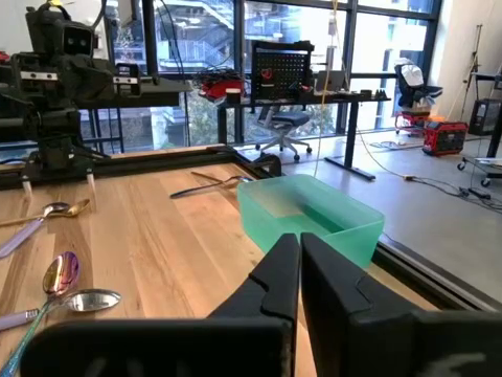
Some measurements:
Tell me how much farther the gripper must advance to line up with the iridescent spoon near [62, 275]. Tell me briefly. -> 0.217 m or so.
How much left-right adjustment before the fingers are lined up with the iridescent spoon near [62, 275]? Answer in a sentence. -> It comes to 0.235 m to the left.
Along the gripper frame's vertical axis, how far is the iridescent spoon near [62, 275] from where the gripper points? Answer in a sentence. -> Jog 0.162 m down.
